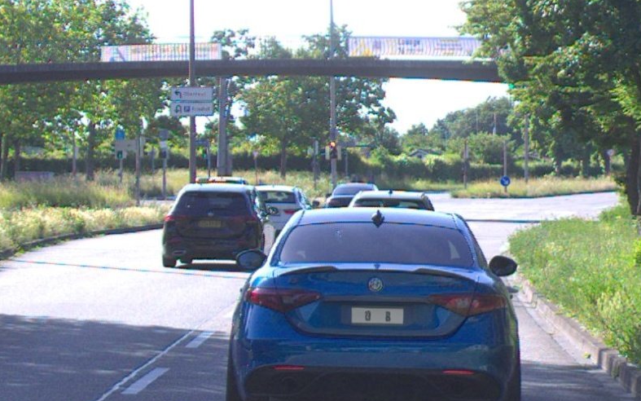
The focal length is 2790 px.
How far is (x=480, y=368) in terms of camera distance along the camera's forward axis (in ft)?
54.7

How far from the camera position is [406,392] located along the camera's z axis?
16.7 meters

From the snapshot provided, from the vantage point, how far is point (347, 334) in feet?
54.9

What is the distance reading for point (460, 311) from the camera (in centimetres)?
1675

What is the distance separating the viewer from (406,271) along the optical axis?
1689cm

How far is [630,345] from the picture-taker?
988 inches

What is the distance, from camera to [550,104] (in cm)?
7169

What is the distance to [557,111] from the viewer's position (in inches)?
2832

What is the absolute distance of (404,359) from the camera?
54.4ft
